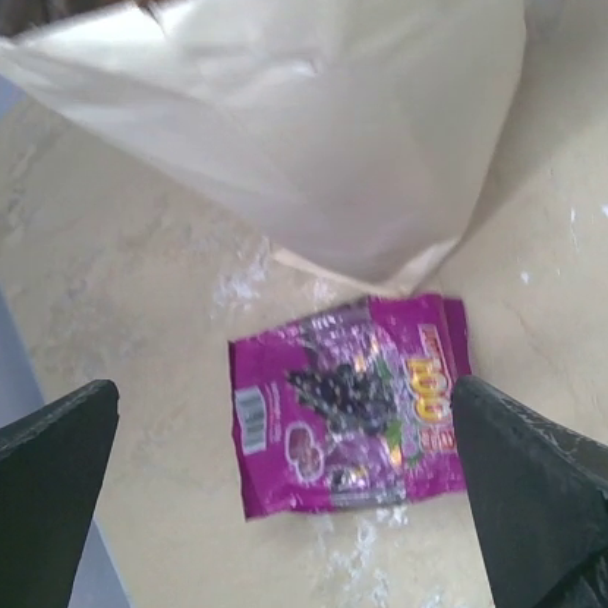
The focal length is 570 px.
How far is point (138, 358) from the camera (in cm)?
50.9
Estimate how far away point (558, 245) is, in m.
0.40
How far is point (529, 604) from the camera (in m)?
0.10
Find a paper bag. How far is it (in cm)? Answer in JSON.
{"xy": [325, 91], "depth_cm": 21.5}
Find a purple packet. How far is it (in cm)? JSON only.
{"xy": [342, 391], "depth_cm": 38.4}
